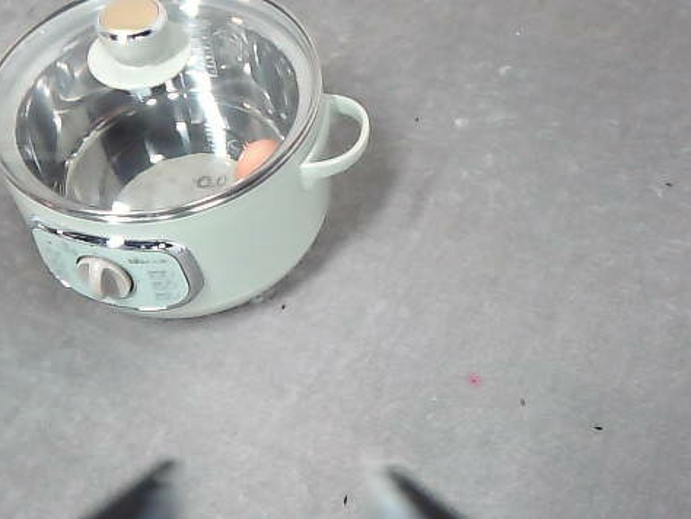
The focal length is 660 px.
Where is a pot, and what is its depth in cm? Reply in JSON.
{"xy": [153, 130], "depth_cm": 55.6}
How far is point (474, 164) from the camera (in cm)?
58.0
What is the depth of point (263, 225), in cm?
44.5
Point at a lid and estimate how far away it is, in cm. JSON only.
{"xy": [131, 110], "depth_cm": 54.1}
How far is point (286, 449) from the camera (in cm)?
46.8
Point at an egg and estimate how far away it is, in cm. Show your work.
Location: (251, 152)
Edge pixels: (235, 174), (271, 138)
Span in pixels = sqrt((271 - 235)^2 + (174 - 138)^2) = 51 px
Physical span ≈ 3.9 cm
Depth = focal length * physical span / span in pixels = 660 * 3.9 / 51 = 50.5 cm
